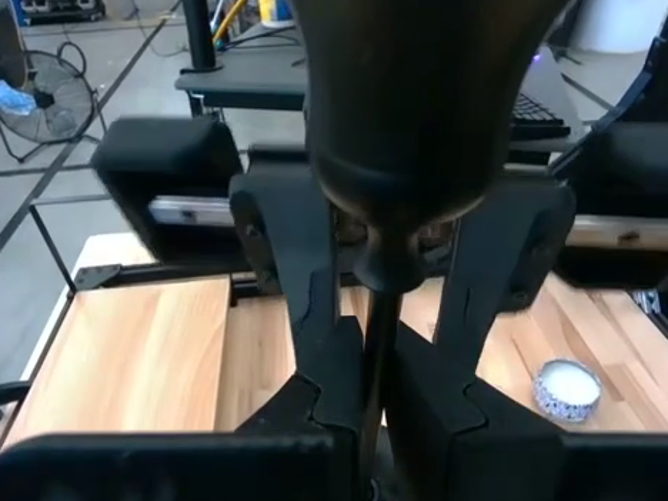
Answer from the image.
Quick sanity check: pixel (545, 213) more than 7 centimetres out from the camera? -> yes
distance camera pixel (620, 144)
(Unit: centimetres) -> 12.2 centimetres
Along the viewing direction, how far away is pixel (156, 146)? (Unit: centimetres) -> 13.7 centimetres
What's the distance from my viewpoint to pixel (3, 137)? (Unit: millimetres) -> 2905 millimetres
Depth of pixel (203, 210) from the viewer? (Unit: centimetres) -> 15.5 centimetres
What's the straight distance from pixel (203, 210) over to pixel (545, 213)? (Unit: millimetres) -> 105 millimetres
